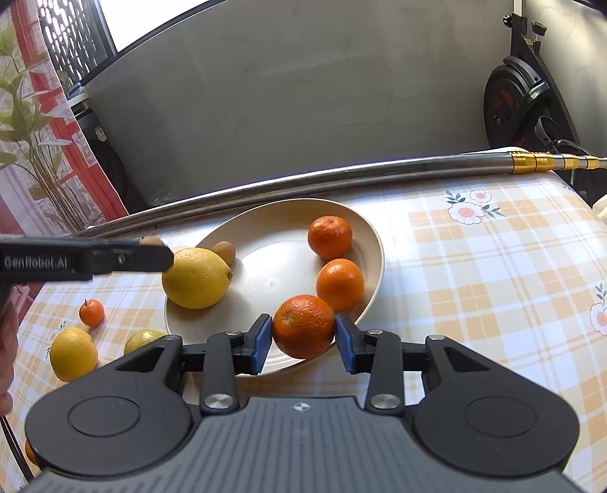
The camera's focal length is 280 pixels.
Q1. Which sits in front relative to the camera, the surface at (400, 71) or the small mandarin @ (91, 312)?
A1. The small mandarin @ (91, 312).

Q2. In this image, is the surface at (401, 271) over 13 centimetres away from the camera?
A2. Yep.

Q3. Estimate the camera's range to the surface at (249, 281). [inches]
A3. 10.2 inches.

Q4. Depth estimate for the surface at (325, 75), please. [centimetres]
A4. 106.1 centimetres.

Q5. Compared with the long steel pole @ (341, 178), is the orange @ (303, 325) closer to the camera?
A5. Yep.

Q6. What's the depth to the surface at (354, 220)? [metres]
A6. 0.253 metres.

